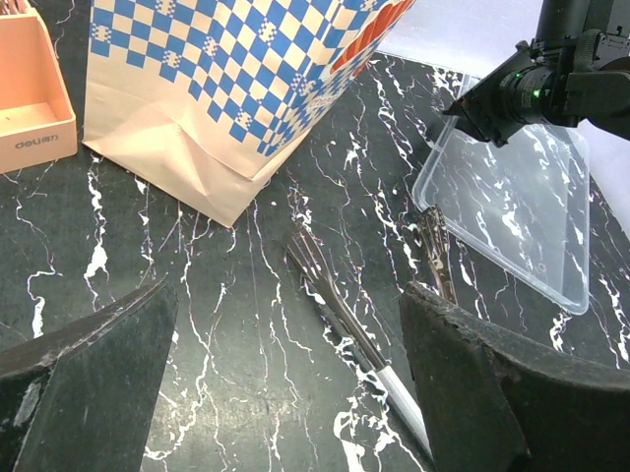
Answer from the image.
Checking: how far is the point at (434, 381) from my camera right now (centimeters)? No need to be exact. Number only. 11
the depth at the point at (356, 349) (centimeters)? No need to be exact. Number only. 38
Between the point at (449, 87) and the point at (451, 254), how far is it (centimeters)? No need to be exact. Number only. 32
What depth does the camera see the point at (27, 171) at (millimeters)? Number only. 332
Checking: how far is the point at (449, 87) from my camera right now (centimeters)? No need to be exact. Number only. 67
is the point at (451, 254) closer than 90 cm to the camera Yes
